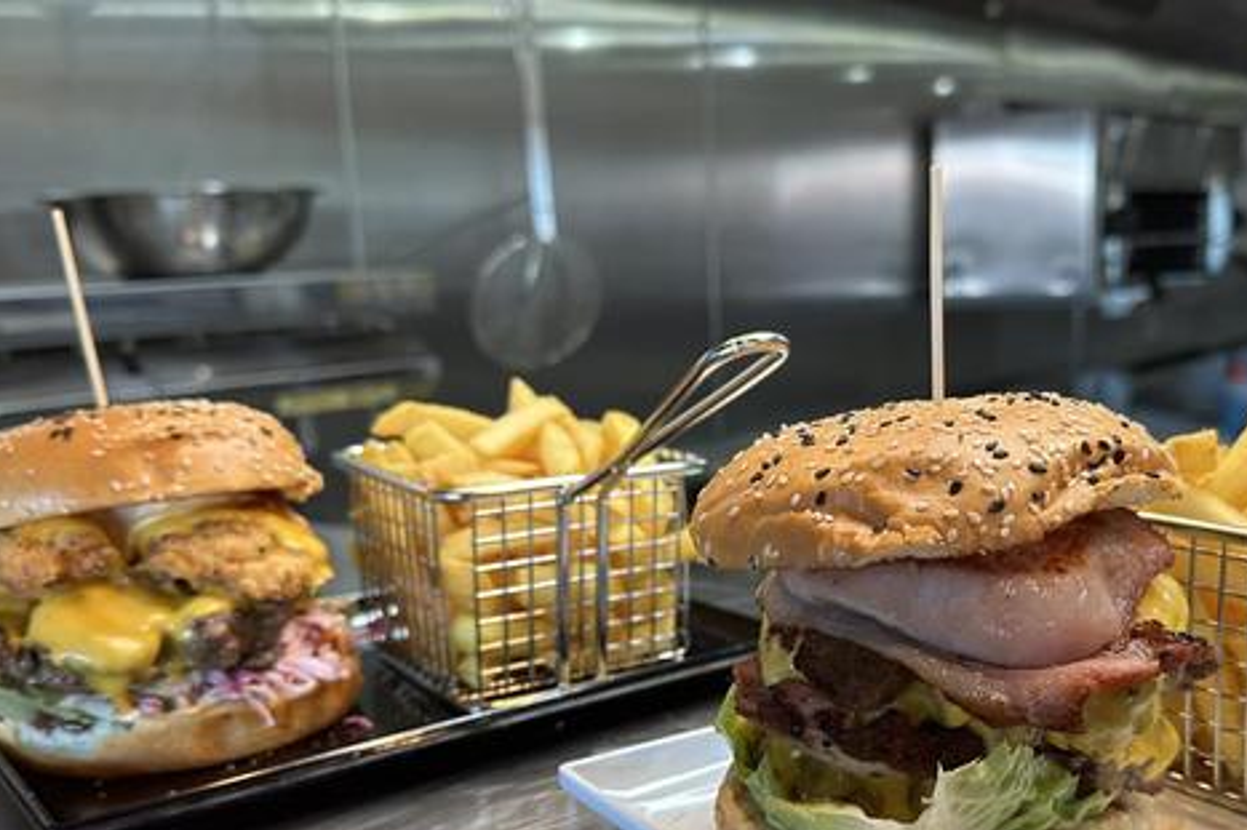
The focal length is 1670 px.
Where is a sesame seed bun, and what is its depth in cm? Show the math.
Pixel: (925, 484)
Opposite edges: (695, 516), (1165, 452)
Apparent span = √((1165 - 695)² + (516 - 452)²) = 474 px
True span ≈ 11.5 cm
Depth = focal length · true span / apparent span = 1670 · 11.5 / 474 = 40.5 cm
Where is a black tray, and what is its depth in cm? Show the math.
Pixel: (327, 751)
Opposite edges: (22, 807), (751, 647)
Apparent span = √((751 - 22)² + (807 - 647)²) = 746 px
True span ≈ 21.4 cm
Depth = focal length · true span / apparent span = 1670 · 21.4 / 746 = 47.9 cm
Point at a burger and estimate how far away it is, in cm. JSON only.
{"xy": [949, 671], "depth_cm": 39.5}
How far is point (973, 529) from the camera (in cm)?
38.8
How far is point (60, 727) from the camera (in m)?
0.48
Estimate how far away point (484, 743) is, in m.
0.52
